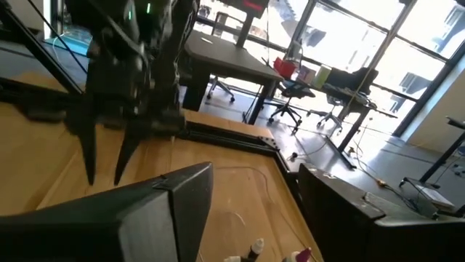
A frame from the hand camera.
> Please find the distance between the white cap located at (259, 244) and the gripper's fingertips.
Around 0.342 metres, I'd say.
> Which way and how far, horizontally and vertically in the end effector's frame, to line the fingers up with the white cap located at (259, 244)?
Go 0.026 metres right and 0.268 metres down.
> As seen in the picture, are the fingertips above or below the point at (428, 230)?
The fingertips appear above the point at (428, 230) in the picture.
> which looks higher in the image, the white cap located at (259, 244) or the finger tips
The finger tips are higher in the image.
